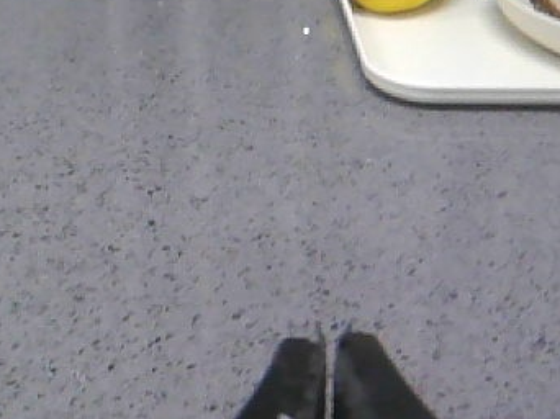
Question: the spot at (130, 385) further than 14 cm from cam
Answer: yes

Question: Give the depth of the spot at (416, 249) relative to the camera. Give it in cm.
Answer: About 30.0 cm.

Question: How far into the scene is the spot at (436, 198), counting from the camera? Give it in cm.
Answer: 33.2 cm, roughly.

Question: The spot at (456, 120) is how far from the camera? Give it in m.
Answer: Maybe 0.395 m.

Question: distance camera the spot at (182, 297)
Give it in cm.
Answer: Around 27.5 cm.

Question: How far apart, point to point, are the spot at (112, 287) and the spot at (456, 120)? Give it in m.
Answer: Just about 0.199 m.

